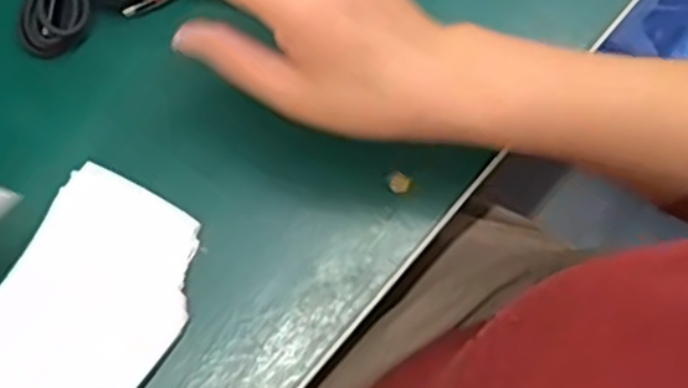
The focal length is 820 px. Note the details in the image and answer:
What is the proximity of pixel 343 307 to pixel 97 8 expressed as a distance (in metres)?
0.214

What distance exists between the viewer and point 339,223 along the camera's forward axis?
1.397ft

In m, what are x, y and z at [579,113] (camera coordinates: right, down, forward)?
(0.096, -0.035, 0.371)

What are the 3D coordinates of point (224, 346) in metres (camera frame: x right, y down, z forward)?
(-0.060, 0.074, 0.404)

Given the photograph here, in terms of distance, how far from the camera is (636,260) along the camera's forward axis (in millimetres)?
287

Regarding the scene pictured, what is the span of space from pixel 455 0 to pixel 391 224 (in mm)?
512

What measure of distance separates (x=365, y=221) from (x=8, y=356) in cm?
18.8

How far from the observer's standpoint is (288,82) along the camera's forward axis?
0.347 m

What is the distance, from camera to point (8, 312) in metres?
0.389

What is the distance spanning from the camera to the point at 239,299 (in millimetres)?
410

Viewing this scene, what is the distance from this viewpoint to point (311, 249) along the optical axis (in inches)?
16.59

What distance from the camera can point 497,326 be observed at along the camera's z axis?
0.287m

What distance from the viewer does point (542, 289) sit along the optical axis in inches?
11.36

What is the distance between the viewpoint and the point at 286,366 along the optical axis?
404 mm

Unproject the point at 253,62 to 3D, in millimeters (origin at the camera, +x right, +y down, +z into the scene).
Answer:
(-39, -56, 346)
